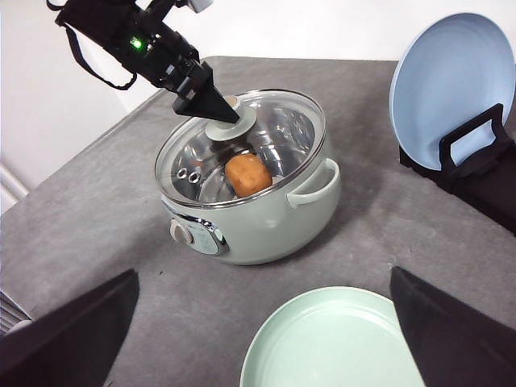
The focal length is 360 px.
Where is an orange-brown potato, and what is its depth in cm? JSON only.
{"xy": [247, 175], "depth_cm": 50.1}
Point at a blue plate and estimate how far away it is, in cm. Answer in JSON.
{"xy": [455, 72], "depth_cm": 49.6}
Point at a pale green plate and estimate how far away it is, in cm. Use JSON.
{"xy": [334, 336], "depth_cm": 40.3}
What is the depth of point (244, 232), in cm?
43.5
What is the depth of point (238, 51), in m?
1.030
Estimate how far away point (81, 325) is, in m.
0.083
